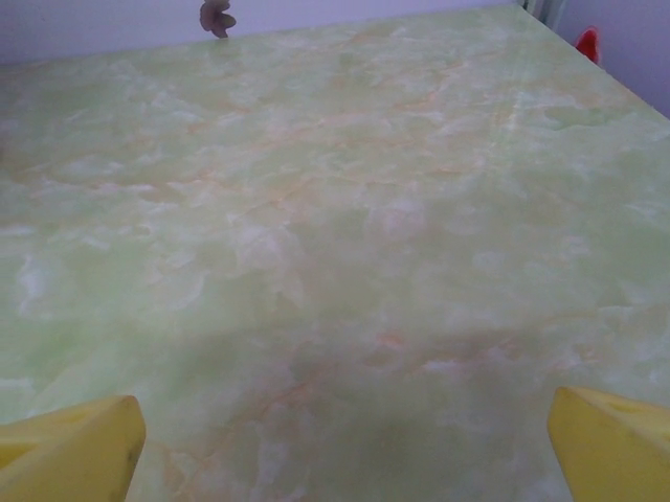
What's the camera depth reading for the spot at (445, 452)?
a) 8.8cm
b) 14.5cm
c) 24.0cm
b
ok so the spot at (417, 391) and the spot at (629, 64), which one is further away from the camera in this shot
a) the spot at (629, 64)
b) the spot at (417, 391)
a
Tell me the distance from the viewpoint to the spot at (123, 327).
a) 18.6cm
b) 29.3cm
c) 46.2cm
a
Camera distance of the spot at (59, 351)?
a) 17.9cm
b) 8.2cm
a
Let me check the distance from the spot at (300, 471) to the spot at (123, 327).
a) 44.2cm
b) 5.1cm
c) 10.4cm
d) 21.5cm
c
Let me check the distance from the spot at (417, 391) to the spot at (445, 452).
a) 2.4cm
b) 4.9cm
a
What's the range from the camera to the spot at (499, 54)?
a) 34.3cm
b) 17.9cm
a
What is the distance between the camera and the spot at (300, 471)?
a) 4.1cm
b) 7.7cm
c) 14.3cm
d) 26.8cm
c
